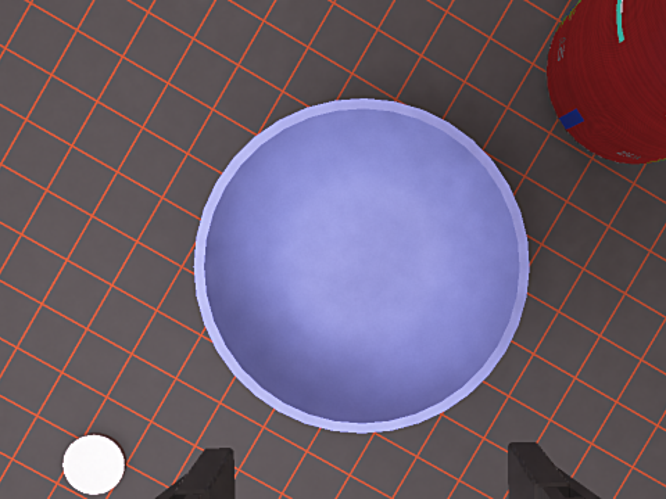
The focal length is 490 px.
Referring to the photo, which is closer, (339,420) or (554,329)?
(339,420)

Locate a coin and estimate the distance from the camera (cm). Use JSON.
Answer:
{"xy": [95, 463], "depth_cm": 18.3}

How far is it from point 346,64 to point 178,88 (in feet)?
0.201

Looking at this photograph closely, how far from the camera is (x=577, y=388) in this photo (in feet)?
0.582

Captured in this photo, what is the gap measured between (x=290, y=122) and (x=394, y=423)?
9.6cm

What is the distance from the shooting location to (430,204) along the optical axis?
170mm

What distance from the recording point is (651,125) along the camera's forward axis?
132mm

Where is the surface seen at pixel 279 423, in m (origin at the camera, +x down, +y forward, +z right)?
(0.065, 0.182, -0.020)

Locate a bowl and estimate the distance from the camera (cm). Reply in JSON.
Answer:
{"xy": [361, 265], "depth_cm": 17.5}

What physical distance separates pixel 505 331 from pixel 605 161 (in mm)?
81

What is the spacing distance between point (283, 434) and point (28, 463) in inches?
3.69

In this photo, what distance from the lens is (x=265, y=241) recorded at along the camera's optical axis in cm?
17.1

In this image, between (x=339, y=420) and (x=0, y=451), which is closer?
(x=339, y=420)

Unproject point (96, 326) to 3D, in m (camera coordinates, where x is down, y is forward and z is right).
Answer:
(0.028, 0.184, -0.086)

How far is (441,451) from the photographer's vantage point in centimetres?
18.0

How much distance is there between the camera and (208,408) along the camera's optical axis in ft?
0.601

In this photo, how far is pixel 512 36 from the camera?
0.174 m

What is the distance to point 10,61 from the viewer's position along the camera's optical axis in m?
0.182
